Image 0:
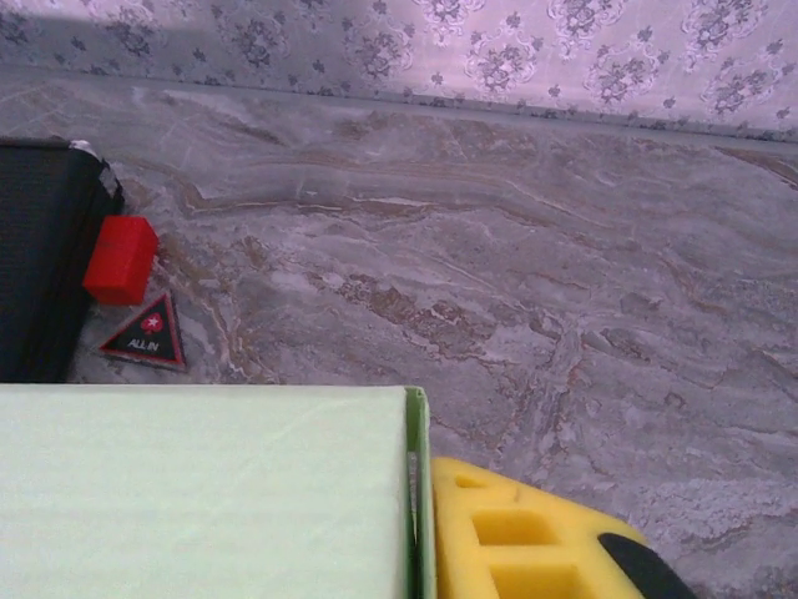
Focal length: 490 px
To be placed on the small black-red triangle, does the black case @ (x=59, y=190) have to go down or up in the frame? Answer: Down.
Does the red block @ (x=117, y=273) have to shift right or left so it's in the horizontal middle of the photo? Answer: Right.
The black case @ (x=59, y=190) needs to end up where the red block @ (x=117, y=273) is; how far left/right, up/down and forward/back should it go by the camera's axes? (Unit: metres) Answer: 0.032 metres right / 0.056 metres down / 0.014 metres forward.
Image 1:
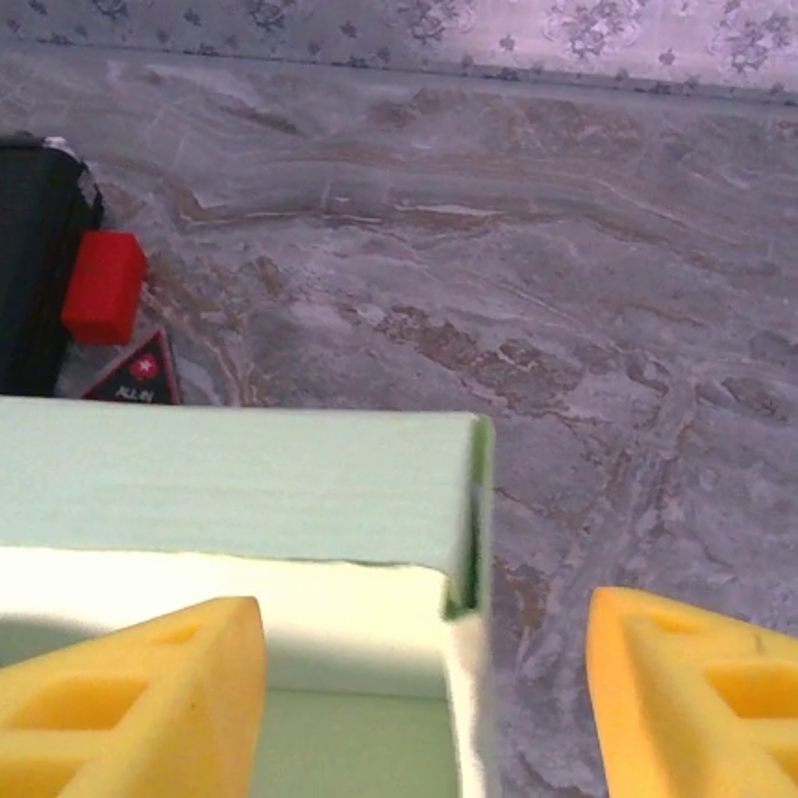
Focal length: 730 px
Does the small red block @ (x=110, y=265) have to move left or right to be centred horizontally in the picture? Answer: Right.
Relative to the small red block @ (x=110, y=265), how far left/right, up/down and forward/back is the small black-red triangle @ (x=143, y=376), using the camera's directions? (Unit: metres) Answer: 0.022 metres right / 0.063 metres down / 0.007 metres back.
